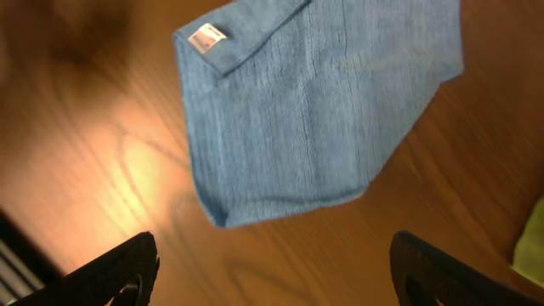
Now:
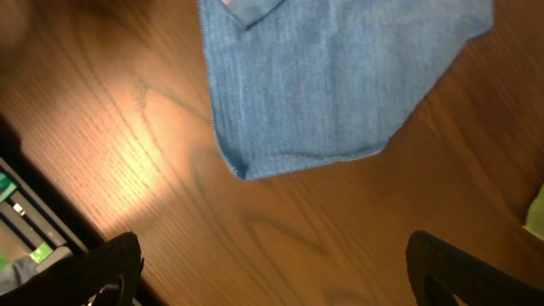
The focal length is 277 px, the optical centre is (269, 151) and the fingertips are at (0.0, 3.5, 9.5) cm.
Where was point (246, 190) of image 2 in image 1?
[227, 237]
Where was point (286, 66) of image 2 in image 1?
[263, 112]
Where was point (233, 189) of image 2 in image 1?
[213, 237]
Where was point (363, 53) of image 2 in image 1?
[340, 97]
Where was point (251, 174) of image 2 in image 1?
[230, 222]
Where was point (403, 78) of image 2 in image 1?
[380, 123]
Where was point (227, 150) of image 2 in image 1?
[206, 197]
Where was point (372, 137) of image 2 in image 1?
[353, 180]
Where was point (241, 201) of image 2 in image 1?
[223, 249]
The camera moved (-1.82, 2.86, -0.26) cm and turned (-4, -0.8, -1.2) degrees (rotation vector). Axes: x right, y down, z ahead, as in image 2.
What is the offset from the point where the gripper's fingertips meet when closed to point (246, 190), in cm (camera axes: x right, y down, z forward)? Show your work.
Same point in image 1: (227, 237)
Lens distortion: small
Without the rotation = (227, 237) rotated by (4, 0.8, 1.2) degrees = (230, 215)
Disparity in y = 215 - 190 = 25 px
Pixels from centre = 215 - 151 = 64 px
Depth = (focal length * move down - pixels from centre * move ahead) / disparity = (277 * 2.86 - 64 * (-0.26)) / 25 = (792.22 - (-16.64)) / 25 = 808.86 / 25 = 32.4 cm
Right of the camera = (x - centre x) * depth / focal length = (246 - 269) * 32.4 / 277 = -2.7 cm
Down from the camera = (y - centre y) * depth / focal length = (190 - 151) * 32.4 / 277 = 4.6 cm
Offset = (right, down, depth) - fingertips = (-2.7, 4.6, 32.4) - (0.0, 3.5, 9.5) = (-2.7, 1.1, 22.9) cm
Is that point where the fingertips would close? no
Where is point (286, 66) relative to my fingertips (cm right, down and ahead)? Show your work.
Same point in image 1: (263, 112)
Lens distortion: small
Without the rotation = (263, 112) rotated by (4, 0.8, 1.2) degrees = (268, 92)
Disparity in y = 92 - 66 = 26 px
Pixels from centre = 92 - 151 = -59 px
Depth = (focal length * move down - pixels from centre * move ahead) / disparity = (277 * 2.86 - (-59) * (-0.26)) / 26 = (792.22 - 15.34) / 26 = 776.88 / 26 = 29.9 cm
Right of the camera = (x - centre x) * depth / focal length = (286 - 269) * 29.9 / 277 = 1.8 cm
Down from the camera = (y - centre y) * depth / focal length = (66 - 151) * 29.9 / 277 = -9.2 cm
Offset = (right, down, depth) - fingertips = (1.8, -9.2, 29.9) - (0.0, 3.5, 9.5) = (1.8, -12.7, 20.4) cm
Is that point where the fingertips would close? no
